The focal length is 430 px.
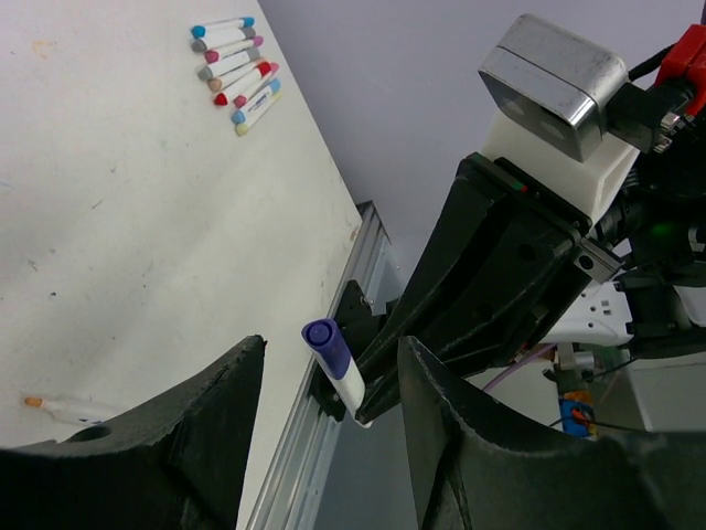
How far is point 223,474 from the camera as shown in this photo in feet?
0.321

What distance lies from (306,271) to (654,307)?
1.251 ft

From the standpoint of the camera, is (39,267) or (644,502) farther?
(39,267)

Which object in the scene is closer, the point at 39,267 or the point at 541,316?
the point at 541,316

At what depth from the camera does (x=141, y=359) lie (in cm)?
31.0

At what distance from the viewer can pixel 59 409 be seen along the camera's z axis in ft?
0.828

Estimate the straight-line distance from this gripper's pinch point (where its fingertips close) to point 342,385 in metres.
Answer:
0.038

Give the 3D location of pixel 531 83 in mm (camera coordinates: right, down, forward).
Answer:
(54, -58, 134)

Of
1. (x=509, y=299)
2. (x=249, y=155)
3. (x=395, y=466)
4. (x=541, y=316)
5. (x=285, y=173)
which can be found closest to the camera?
(x=509, y=299)

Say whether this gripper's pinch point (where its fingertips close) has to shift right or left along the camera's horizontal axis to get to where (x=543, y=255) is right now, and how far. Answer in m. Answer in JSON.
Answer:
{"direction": "right", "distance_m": 0.079}

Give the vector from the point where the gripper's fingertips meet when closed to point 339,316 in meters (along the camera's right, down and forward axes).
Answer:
(-0.020, 0.040, 0.434)

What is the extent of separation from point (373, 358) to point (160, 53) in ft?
1.151

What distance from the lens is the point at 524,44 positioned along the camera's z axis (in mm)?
136

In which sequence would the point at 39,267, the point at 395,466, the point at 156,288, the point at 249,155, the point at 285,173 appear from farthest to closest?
the point at 395,466 → the point at 285,173 → the point at 249,155 → the point at 156,288 → the point at 39,267

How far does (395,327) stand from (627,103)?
0.407 ft

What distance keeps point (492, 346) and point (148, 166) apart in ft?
0.996

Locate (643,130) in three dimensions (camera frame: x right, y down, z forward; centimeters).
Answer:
(8.7, -4.2, 13.1)

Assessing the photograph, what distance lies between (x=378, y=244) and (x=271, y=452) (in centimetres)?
43.6

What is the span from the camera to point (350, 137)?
0.705 metres

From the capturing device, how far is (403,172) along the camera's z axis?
0.725m

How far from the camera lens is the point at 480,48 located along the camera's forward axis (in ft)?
1.930

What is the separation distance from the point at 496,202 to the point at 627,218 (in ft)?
0.334

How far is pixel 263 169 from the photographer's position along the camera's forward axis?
49.8 centimetres

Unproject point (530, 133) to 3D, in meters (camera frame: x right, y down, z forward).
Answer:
(0.068, -0.054, 0.171)

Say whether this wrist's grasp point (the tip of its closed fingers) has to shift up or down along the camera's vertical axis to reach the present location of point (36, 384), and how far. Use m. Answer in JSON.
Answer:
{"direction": "down", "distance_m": 0.043}

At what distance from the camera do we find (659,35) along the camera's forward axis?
0.538 meters

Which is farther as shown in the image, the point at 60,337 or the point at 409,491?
the point at 409,491
